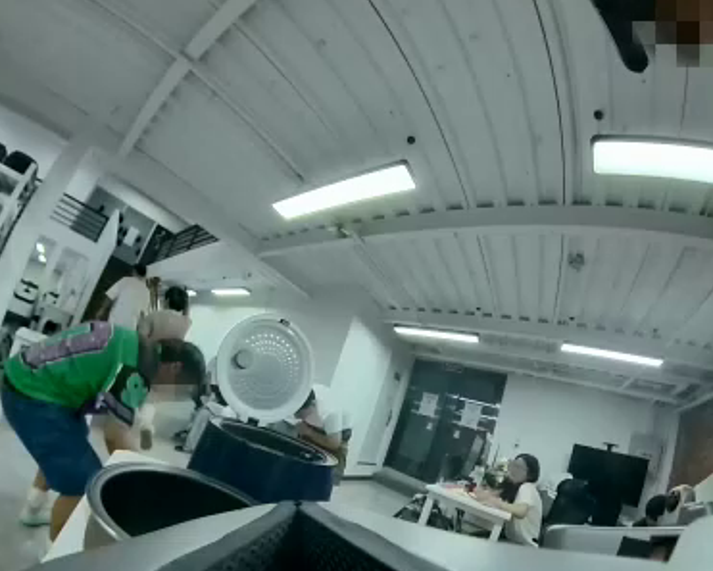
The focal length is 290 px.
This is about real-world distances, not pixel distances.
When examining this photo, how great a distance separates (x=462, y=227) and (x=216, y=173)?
2402 mm

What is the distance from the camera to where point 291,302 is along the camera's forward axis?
474.2cm

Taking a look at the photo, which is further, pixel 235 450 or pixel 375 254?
pixel 375 254

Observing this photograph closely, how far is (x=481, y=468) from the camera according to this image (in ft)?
8.016

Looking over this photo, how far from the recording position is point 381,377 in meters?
4.686

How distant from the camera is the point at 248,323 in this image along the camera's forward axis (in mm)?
652

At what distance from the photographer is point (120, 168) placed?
7.918 feet

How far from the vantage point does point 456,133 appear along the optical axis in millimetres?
1922

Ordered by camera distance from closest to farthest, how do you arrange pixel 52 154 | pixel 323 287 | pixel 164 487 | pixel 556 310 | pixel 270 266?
pixel 164 487 → pixel 52 154 → pixel 556 310 → pixel 270 266 → pixel 323 287

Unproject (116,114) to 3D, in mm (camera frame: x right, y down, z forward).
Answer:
(-2118, -1799, 2118)

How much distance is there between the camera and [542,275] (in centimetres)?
284.2

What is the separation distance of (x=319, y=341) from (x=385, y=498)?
8.473 ft

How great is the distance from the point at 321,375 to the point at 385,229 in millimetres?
2120

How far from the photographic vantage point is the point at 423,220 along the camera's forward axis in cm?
263.1

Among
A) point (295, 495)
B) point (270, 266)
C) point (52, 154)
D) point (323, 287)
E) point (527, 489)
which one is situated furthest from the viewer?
point (323, 287)

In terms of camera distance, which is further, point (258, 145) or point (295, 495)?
point (258, 145)

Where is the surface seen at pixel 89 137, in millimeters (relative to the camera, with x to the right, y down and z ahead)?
(-2479, -1673, 2116)

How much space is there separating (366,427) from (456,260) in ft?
9.610

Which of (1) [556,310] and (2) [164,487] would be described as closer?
(2) [164,487]

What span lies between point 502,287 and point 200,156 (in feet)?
11.262

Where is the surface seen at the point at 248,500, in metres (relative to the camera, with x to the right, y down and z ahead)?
(-0.140, 0.293, 0.307)

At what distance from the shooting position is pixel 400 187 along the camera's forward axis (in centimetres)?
191.9

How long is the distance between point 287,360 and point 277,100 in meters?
2.027
